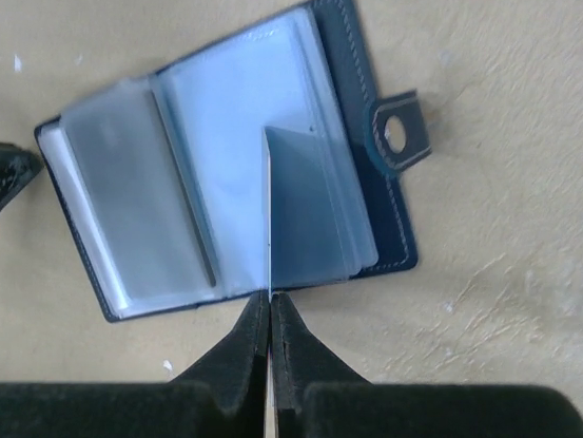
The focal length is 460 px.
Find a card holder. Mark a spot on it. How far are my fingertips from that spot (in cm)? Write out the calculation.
Where the fingertips would meet: at (270, 302), depth ≈ 15.0 cm
Card holder: at (221, 171), depth ≈ 18.2 cm
Forward = object depth - fingertip depth = 18.2 - 15.0 = 3.2 cm
Right of the fingertips ≈ -2.0 cm
Down from the fingertips ≈ -4.8 cm
Distance = √(forward² + right² + down²) = √(3.2² + (-2.0)² + (-4.8)²) = 6.1 cm
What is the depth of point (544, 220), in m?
0.155
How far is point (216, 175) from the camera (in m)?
0.183
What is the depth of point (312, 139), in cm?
16.5
